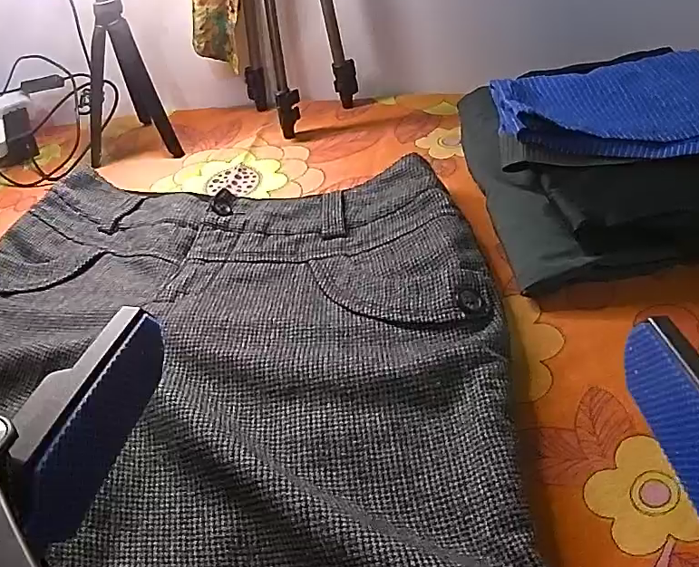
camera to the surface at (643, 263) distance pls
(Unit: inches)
Maybe 13.9 inches.

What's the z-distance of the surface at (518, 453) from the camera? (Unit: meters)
0.286 meters.

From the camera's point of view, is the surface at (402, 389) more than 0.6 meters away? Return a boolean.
False

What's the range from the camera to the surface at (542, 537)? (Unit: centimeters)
It's about 24.7 centimeters away.

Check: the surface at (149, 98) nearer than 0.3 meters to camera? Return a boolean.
False

